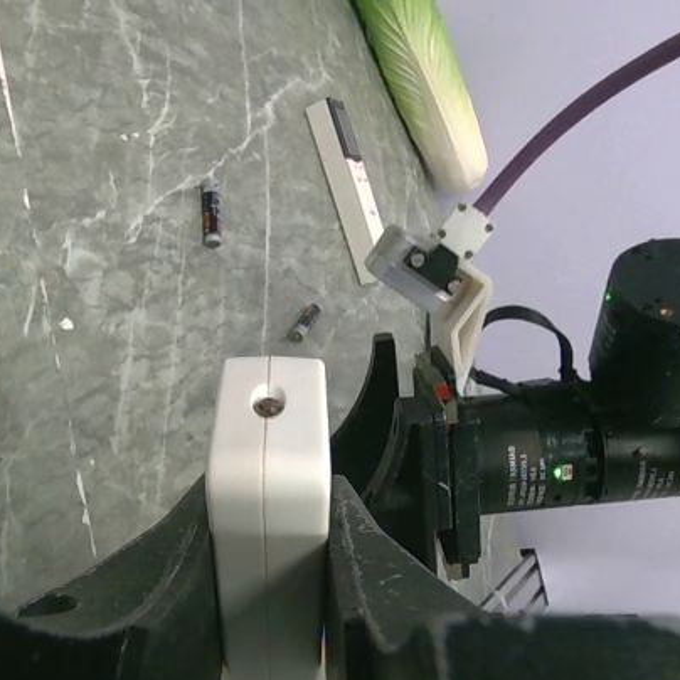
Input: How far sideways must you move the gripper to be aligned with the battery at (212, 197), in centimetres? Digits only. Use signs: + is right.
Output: -5.5
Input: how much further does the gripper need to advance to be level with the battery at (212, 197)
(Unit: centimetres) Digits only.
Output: 26.3
